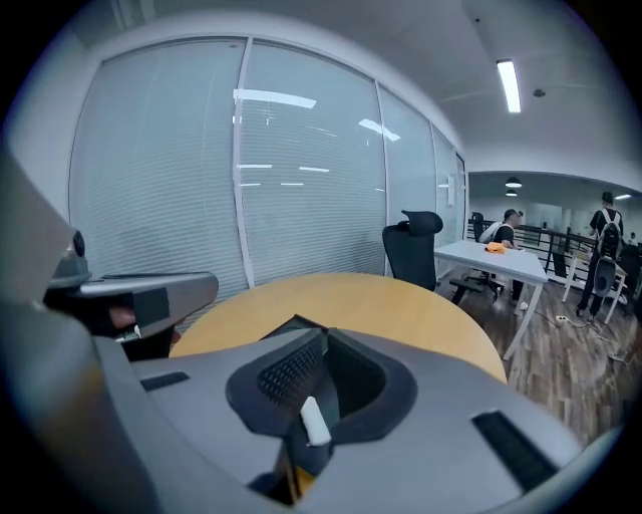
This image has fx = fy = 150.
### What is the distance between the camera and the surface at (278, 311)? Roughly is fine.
About 53 cm.

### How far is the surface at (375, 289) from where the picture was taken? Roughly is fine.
About 66 cm.

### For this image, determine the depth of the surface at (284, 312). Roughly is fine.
About 52 cm.

